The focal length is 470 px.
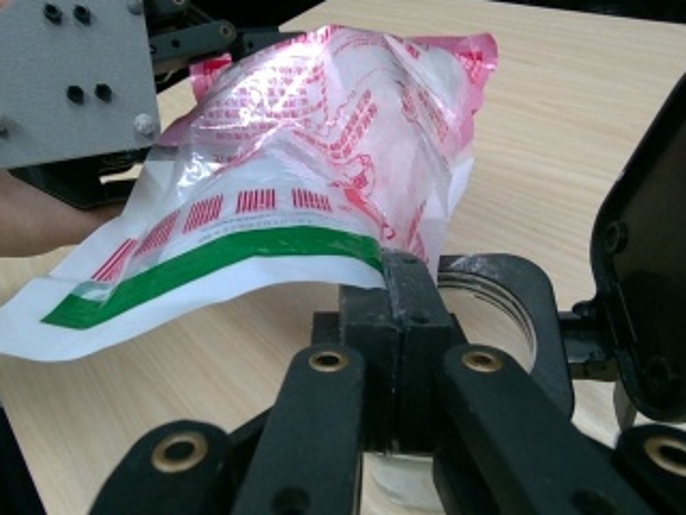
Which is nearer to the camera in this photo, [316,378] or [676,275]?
[316,378]

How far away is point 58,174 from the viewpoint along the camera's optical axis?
17.0cm

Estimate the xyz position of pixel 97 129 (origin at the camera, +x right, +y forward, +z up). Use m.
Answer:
(-0.068, 0.128, 0.035)

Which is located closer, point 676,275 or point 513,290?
point 676,275

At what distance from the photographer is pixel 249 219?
0.386ft

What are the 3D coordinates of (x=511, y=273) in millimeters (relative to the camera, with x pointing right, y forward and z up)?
(61, 171, -6)

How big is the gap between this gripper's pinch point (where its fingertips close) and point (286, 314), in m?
0.178

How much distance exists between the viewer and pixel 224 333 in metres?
0.284

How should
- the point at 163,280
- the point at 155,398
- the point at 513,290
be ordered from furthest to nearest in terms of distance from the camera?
the point at 155,398 > the point at 513,290 > the point at 163,280

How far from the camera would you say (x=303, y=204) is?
0.125 metres

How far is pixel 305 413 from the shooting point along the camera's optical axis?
0.060 meters

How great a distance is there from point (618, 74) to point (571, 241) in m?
0.204

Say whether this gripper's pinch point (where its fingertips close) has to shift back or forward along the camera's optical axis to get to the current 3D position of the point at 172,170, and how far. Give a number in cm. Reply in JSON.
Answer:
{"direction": "forward", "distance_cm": 4.1}

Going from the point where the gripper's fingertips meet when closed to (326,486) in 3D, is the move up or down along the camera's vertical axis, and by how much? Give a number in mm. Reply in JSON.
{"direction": "down", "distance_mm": 18}

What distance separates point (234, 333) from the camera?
28.2cm

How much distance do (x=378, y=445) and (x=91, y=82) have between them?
0.119 m

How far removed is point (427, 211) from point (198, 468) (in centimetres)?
11.7

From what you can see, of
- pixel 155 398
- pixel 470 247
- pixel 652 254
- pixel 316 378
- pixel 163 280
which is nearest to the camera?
pixel 316 378

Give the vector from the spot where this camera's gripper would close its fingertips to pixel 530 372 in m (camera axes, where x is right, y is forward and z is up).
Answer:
(0.051, 0.032, -0.029)

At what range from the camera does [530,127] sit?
361 millimetres

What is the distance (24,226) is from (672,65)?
0.471 m

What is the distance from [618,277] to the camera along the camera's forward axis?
14.7 cm

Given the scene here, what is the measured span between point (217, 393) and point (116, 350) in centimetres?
8.3

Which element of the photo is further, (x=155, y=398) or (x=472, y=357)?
(x=155, y=398)

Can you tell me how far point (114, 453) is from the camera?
0.243m

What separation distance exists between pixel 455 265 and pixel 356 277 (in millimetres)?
97

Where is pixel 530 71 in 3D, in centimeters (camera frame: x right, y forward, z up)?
(16.8, 41.7, 16.6)
